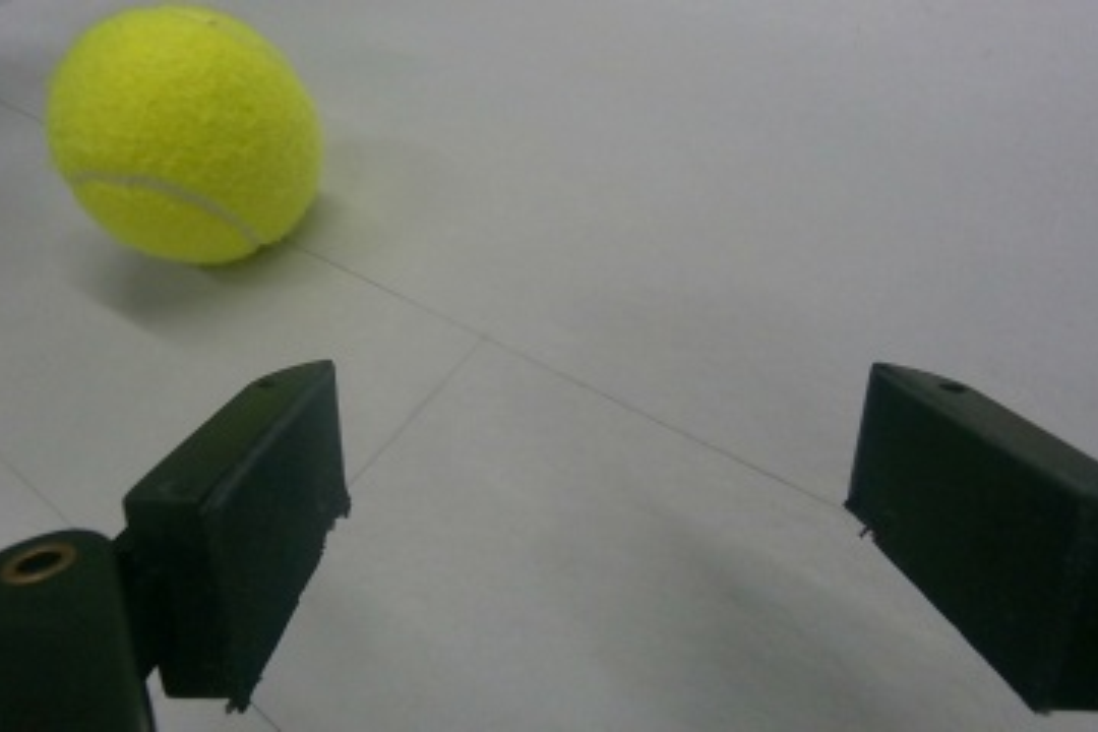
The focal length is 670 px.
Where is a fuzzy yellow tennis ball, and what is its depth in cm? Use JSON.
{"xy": [184, 129], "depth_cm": 15.4}
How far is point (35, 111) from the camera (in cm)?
27.2
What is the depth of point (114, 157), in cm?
15.3
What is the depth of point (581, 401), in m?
0.16
